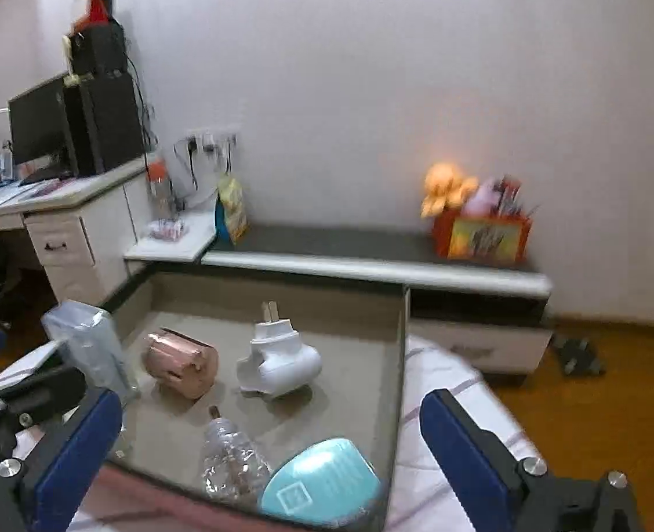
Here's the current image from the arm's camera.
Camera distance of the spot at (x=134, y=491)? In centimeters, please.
16.5

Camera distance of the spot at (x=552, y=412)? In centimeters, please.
101.1

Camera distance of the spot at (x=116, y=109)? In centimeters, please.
103.8

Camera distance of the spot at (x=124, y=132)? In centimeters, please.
110.7

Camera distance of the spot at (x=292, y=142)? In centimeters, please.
123.6

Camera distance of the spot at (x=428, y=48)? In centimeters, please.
102.0

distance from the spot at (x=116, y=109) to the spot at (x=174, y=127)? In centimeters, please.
25.9

